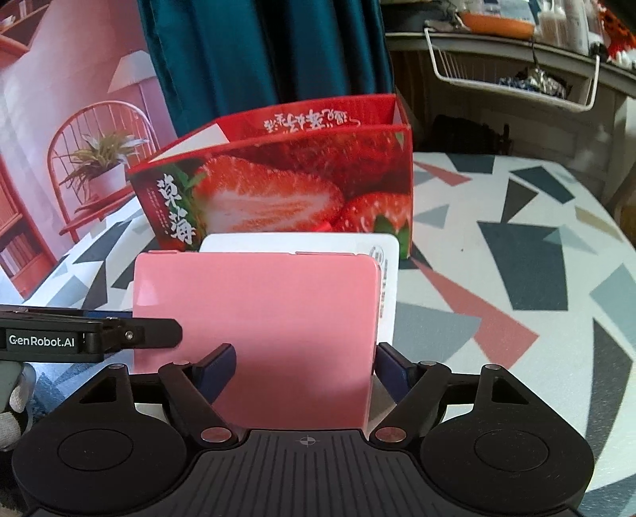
> Under 1300 mm from the camera, the spot at column 446, row 108? (Y/N)
Y
> Am I right that the spot at column 330, row 211 is closer to the camera than the spot at column 352, row 58, or not? (Y/N)
Y
> Of the spot at column 185, row 311 and the spot at column 253, row 159, which has the smaller depth?
spot at column 185, row 311
> Depth reading at the spot at column 223, row 191, in mm? Number only.
272
> Please report the distance between the lens and the spot at column 336, row 366. Measure in mm. Number only.
131
